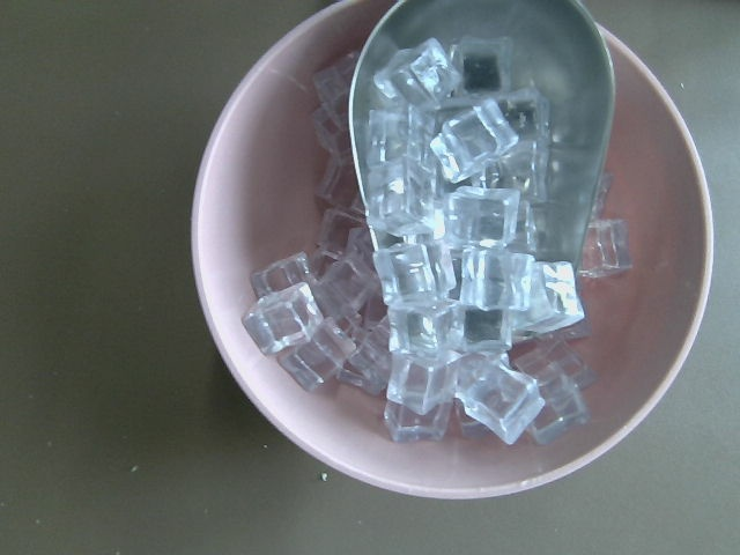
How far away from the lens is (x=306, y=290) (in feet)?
0.757

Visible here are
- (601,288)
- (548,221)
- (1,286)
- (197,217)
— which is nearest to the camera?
(197,217)

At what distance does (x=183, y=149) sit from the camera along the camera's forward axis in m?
0.296

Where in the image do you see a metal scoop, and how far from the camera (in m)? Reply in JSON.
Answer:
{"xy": [555, 69], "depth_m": 0.210}

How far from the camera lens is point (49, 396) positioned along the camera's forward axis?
0.919 feet

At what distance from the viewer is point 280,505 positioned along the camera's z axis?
0.284 meters

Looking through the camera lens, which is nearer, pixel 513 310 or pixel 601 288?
pixel 513 310

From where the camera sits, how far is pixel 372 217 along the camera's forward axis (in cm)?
20.8

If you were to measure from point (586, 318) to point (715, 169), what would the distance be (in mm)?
145

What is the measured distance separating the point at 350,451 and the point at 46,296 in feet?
0.628

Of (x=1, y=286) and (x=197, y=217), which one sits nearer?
(x=197, y=217)

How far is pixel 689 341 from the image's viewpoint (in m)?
0.205

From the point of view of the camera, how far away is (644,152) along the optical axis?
0.758ft

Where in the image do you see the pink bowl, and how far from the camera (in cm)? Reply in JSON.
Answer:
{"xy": [232, 231], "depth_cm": 22.1}

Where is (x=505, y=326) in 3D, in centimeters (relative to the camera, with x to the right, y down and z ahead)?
(5.5, 2.1, 21.8)

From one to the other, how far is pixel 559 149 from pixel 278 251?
136mm

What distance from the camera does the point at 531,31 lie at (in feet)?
0.682

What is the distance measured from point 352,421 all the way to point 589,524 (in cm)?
16.0

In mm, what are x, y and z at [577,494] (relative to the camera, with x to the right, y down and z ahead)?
(114, 121, 296)
